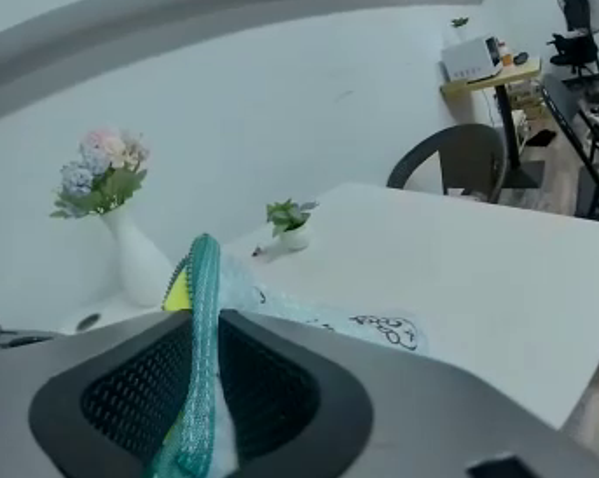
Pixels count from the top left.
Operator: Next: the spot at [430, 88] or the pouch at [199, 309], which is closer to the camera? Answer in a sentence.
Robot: Depth-wise, of the spot at [430, 88] and the pouch at [199, 309], the nearer is the pouch at [199, 309].
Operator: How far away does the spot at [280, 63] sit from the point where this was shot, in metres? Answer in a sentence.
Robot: The depth of the spot at [280, 63] is 0.811 metres.
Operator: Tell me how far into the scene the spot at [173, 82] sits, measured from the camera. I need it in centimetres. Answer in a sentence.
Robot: The z-distance from the camera to the spot at [173, 82] is 60.7 centimetres.
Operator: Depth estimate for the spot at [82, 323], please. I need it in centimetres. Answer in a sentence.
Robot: Seen from the camera, the spot at [82, 323] lies at a depth of 45.3 centimetres.
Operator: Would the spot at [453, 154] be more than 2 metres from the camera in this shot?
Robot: No
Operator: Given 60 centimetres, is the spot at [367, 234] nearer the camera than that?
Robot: Yes
